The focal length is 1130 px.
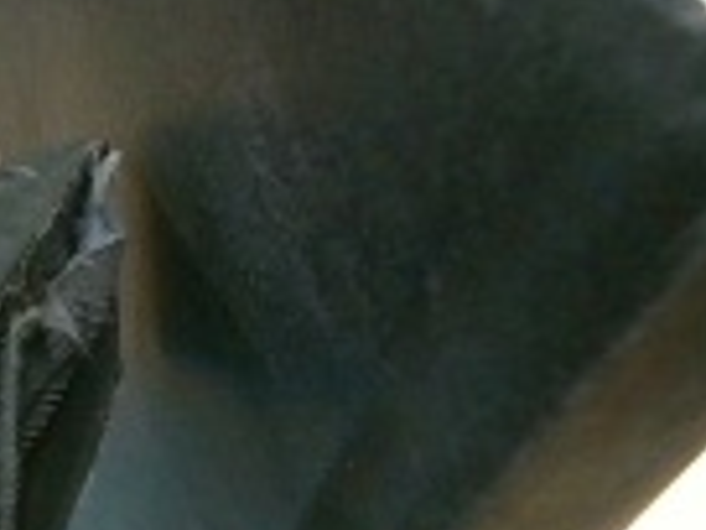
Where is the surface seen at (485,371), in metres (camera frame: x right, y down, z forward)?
(0.008, 0.007, 0.073)

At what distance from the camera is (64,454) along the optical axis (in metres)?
0.080

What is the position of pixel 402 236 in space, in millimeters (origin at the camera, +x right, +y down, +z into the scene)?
(3, -2, 77)

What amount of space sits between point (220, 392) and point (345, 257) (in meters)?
0.029

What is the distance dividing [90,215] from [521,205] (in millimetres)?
38

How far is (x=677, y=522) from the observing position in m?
0.271

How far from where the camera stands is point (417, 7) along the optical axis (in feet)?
0.226

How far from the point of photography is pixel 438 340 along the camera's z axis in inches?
3.00

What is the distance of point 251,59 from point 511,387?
35 mm

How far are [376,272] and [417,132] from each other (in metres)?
0.012

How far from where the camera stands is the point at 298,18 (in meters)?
0.083

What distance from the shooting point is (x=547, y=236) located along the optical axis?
65mm

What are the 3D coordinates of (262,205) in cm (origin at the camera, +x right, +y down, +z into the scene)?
(-0.8, -0.5, 9.3)

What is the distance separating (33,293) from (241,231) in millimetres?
22

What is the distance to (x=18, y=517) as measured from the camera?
0.072 meters

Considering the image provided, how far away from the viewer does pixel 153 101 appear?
0.096 m

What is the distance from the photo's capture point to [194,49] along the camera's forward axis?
0.098 metres
